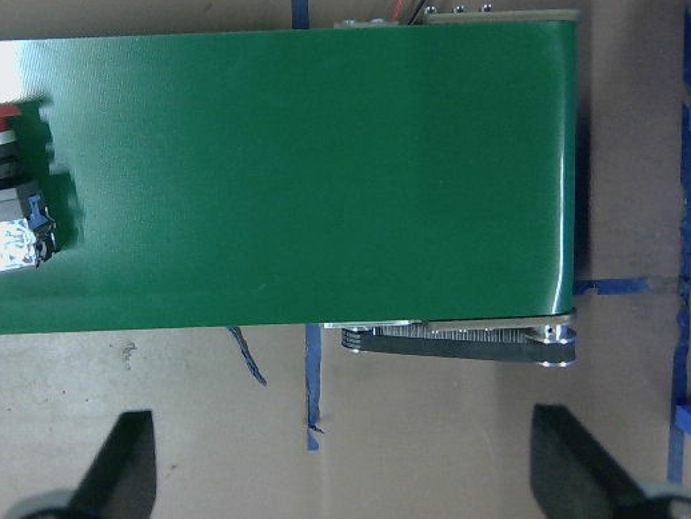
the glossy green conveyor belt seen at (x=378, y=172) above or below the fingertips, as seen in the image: Above.
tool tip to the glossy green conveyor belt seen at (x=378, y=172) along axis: 16.4 cm.
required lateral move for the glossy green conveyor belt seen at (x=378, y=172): Right.
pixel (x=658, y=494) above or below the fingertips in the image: Below.
